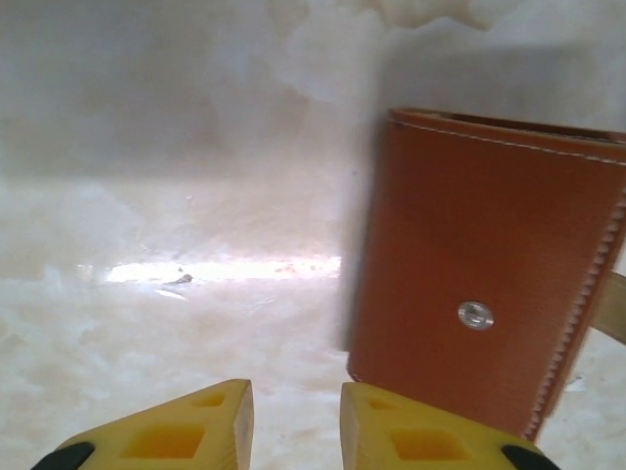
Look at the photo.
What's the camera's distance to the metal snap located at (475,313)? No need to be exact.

~13cm

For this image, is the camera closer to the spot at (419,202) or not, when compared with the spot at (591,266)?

no

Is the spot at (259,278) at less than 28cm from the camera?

yes

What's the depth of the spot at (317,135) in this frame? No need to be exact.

~14cm

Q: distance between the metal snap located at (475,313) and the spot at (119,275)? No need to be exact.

~12cm

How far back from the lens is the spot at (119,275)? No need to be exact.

~14cm

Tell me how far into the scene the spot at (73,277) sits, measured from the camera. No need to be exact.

~14cm

